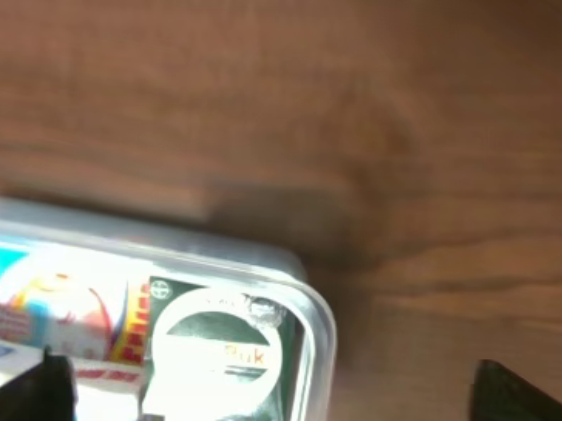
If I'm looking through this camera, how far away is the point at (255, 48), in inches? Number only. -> 10.2
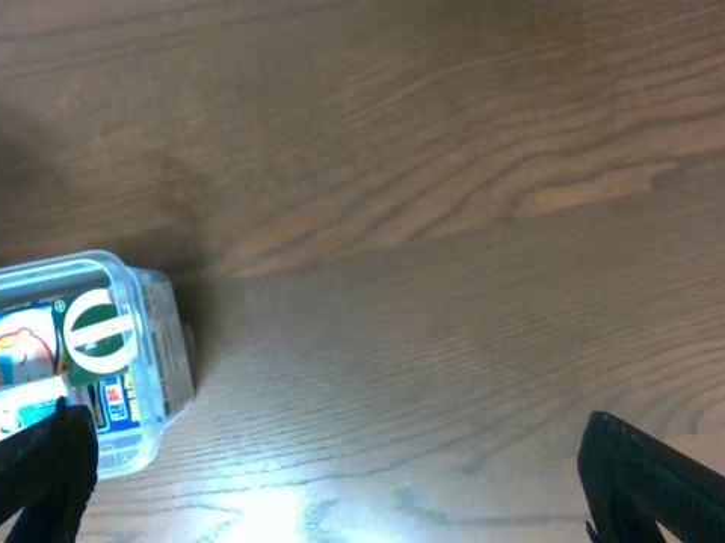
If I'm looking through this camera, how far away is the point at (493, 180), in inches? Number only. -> 14.5
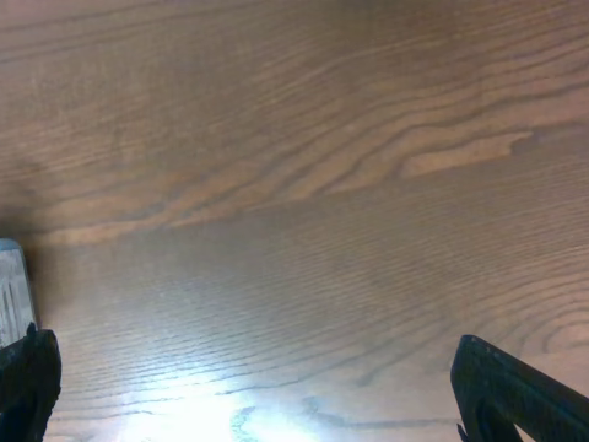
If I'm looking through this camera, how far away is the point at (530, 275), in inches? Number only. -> 14.7
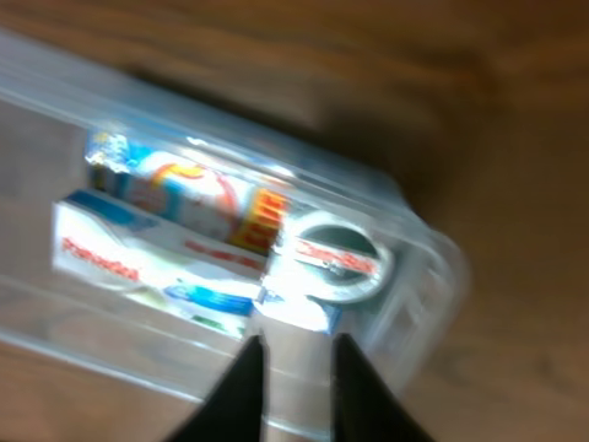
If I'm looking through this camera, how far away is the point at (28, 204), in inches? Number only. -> 11.1
